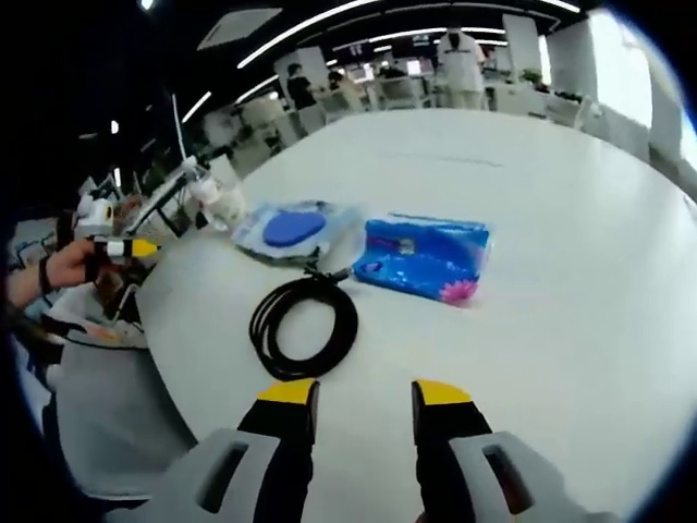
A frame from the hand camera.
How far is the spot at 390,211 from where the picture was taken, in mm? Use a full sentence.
The depth of the spot at 390,211 is 304 mm.
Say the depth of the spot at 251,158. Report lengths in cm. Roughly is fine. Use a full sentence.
The spot at 251,158 is at a depth of 391 cm.
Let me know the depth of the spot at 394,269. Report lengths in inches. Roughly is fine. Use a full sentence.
The range from the camera to the spot at 394,269 is 9 in.
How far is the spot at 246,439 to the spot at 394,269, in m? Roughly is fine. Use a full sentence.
The vector from the spot at 246,439 to the spot at 394,269 has a length of 0.20 m.
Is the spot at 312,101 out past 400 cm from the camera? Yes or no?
No.
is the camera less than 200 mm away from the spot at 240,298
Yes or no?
No.
